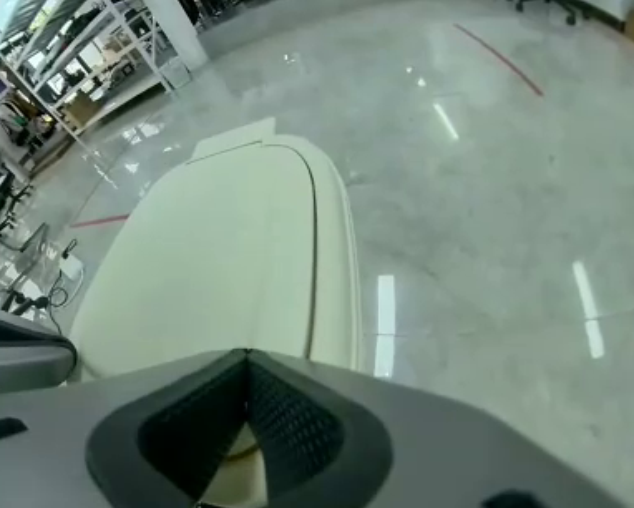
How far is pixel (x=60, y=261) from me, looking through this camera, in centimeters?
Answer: 83.6
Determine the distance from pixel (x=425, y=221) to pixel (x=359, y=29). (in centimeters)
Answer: 163.2
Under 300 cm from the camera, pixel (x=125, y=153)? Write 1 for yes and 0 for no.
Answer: 1
